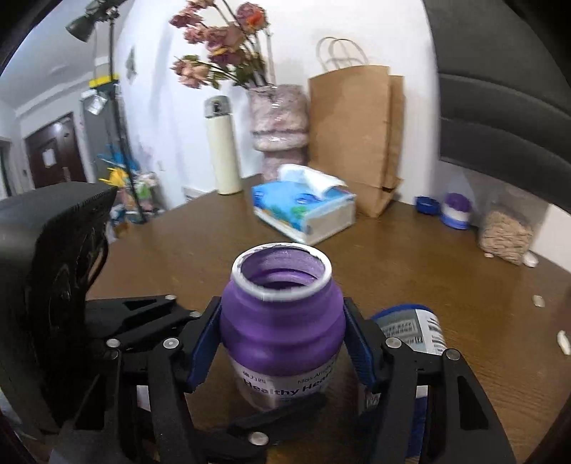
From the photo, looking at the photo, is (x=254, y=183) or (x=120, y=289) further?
(x=254, y=183)

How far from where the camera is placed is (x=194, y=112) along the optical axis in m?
0.769

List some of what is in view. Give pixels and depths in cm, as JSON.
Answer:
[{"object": "bench", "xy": [446, 257], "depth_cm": 23.9}]

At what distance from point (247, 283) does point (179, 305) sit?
9.2 centimetres

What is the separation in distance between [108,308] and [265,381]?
0.345 ft

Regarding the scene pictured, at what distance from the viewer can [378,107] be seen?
27.4 centimetres

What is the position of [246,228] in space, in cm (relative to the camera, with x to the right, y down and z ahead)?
(-5.7, -2.1, 35.1)

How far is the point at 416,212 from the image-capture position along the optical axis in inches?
13.77

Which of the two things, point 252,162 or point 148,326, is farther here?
point 252,162

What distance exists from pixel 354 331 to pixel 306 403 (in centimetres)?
5.2

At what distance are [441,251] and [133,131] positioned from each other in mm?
2378

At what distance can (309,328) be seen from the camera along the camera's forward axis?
8.3 cm

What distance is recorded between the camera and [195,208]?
456 millimetres

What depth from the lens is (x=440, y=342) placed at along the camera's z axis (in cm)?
10.0

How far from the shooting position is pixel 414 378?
5.5cm

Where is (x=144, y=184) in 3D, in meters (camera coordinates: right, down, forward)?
(-1.051, -0.437, 1.396)

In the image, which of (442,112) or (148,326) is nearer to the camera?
(148,326)

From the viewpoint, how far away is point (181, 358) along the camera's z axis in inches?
2.87
